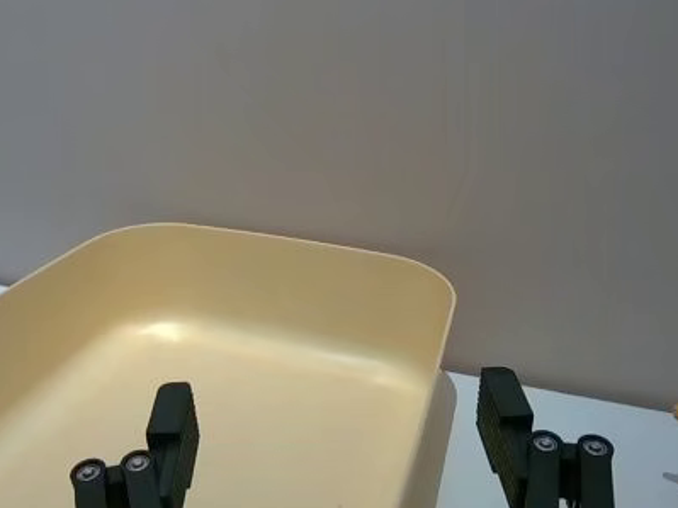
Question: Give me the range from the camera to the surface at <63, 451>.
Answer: approx. 37.6 cm

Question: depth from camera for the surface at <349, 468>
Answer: approx. 38.0 cm

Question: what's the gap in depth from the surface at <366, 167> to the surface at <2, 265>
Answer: approx. 11.6 cm

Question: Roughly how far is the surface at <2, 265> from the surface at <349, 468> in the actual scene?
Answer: approx. 35.8 cm

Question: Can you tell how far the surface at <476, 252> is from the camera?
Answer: approx. 44.2 cm

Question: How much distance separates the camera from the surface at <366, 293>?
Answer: approx. 44.1 cm

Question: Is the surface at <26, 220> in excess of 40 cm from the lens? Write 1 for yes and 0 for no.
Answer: 1

